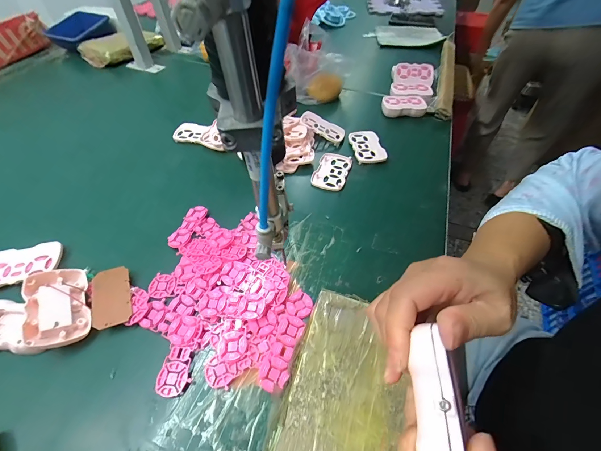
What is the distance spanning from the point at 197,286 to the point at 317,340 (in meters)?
0.156

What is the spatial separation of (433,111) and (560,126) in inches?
47.48

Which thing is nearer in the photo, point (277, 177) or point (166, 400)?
point (277, 177)

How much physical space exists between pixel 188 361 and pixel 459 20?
6.392 feet

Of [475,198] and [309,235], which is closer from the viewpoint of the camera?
[309,235]

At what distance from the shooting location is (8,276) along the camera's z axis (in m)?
0.341

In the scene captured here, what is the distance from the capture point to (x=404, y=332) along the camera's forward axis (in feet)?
0.553

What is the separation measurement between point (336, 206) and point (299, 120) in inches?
7.56

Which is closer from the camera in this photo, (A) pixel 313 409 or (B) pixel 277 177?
(B) pixel 277 177

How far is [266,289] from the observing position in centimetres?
33.0

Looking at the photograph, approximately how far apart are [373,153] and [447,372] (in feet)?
1.345

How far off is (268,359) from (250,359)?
19mm

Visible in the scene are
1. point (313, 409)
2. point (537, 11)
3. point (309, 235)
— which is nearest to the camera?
point (313, 409)

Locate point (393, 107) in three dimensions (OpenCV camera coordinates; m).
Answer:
(0.195, -0.247, 0.585)

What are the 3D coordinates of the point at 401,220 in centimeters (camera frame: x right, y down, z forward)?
(15.2, -0.8, 42.0)

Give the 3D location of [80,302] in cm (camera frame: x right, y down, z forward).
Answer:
(-25.0, 8.8, 31.7)

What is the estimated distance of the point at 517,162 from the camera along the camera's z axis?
4.609 feet

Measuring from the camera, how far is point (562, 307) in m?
0.264

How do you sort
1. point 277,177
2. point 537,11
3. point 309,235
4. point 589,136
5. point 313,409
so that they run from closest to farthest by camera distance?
1. point 277,177
2. point 313,409
3. point 309,235
4. point 537,11
5. point 589,136

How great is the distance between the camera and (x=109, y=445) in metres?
0.249

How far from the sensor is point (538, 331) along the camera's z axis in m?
0.432

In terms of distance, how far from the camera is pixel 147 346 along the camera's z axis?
0.297 meters

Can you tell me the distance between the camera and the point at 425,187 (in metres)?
0.462
